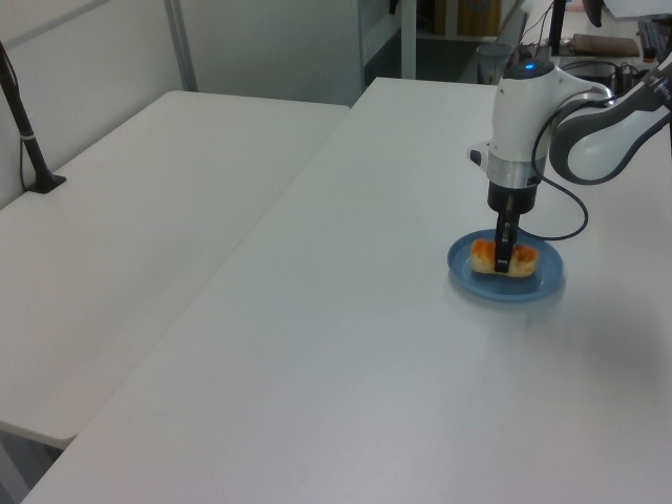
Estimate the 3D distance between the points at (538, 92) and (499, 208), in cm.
20.0
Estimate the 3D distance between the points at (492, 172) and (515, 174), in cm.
3.7
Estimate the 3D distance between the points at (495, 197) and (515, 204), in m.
0.033
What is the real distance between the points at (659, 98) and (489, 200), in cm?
30.3
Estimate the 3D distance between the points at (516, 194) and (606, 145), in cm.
18.9
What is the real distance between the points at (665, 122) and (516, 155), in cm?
20.5
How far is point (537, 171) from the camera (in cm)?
96.7
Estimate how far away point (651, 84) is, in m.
0.789
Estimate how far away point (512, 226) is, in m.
1.025
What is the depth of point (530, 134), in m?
0.924
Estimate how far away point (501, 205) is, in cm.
101.2
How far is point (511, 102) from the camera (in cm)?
90.6
